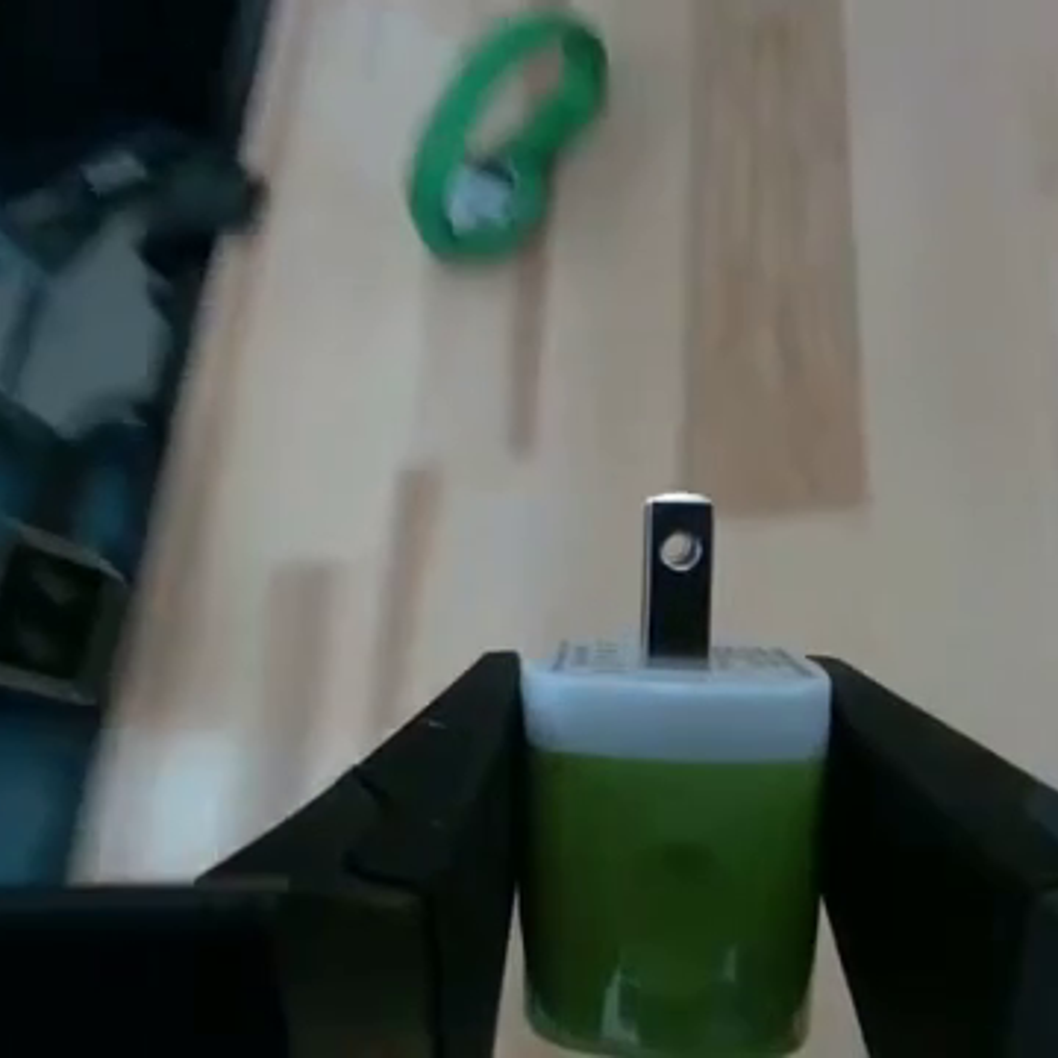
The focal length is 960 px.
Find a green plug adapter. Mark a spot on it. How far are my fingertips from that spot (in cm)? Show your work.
Where the fingertips would meet: pixel (659, 695), depth: about 10.9 cm
Green plug adapter: pixel (665, 856), depth: about 8.4 cm
Ahead = object depth - fingertip depth = 8.4 - 10.9 = -2.5 cm
Right of the fingertips: about -0.2 cm
Down from the fingertips: about 1.0 cm
Total distance = sqrt(ahead^2 + right^2 + down^2) = sqrt((-2.5)^2 + (-0.2)^2 + 1.0^2) = 2.7 cm
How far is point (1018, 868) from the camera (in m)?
0.06
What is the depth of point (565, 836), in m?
0.09
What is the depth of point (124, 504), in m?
0.33
